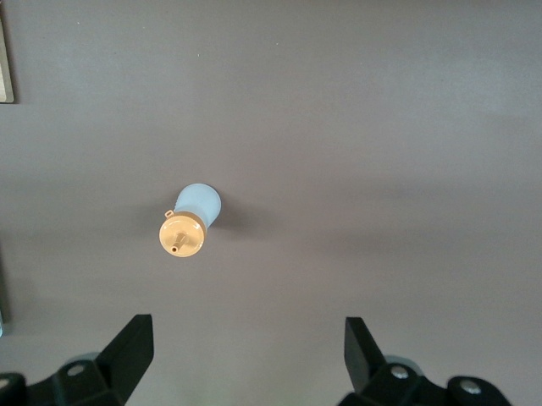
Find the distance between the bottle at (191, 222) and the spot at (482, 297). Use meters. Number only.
0.556
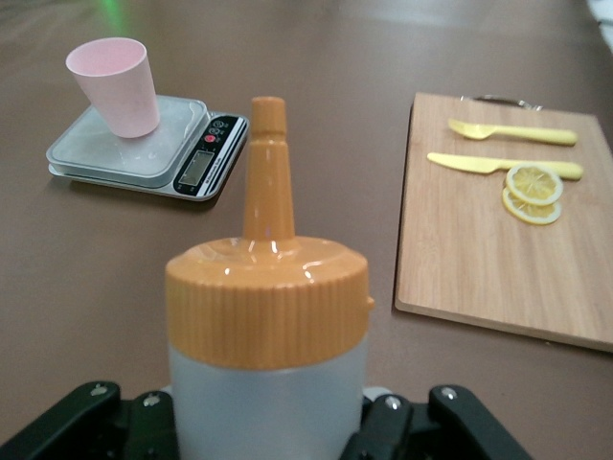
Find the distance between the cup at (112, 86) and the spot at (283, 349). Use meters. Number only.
0.374
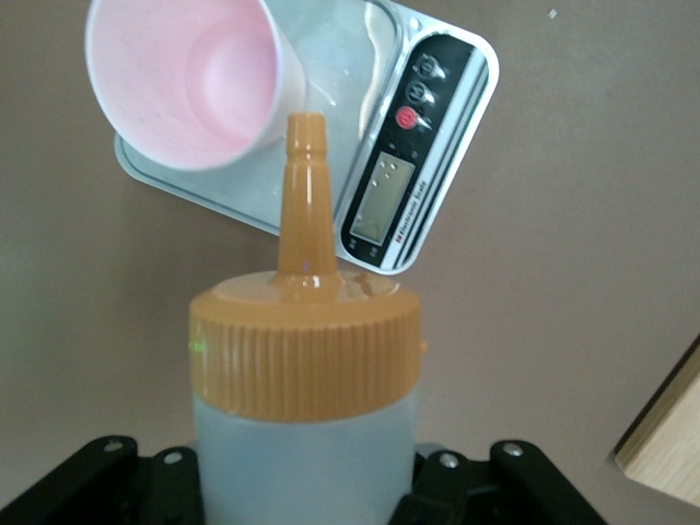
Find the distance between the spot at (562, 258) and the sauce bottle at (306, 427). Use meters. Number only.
0.247
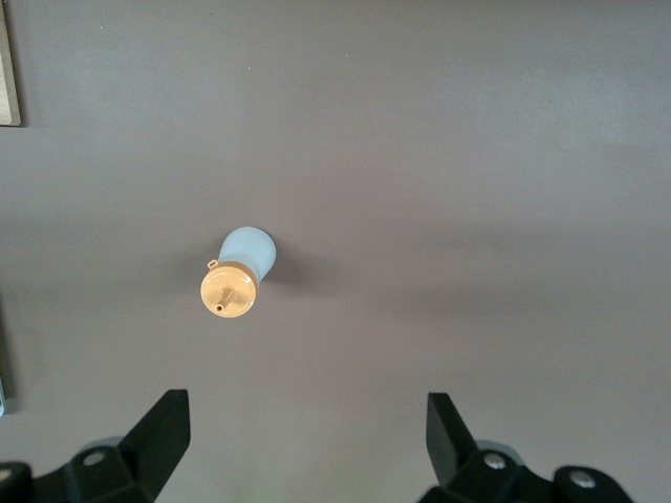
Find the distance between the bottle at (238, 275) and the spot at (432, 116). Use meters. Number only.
0.312
